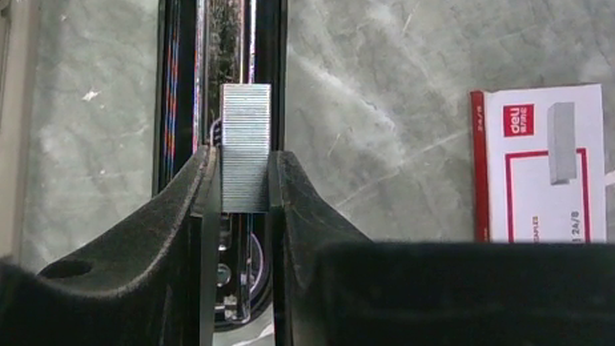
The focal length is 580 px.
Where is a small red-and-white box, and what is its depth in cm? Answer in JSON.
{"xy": [537, 125], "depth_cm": 18.0}
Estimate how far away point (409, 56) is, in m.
0.188
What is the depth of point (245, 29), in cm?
16.2
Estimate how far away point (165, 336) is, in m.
0.066
